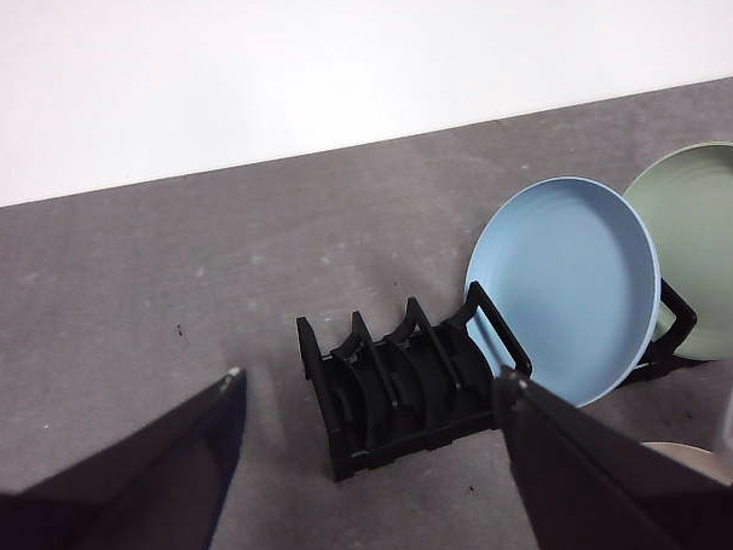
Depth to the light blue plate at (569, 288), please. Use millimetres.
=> around 489 millimetres
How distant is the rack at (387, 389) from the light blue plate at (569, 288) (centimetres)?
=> around 18.9 centimetres
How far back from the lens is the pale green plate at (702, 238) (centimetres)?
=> around 52.6 centimetres
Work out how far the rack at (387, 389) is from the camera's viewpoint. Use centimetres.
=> around 44.0 centimetres
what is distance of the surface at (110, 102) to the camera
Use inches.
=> around 27.0 inches
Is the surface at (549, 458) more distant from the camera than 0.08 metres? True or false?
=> true
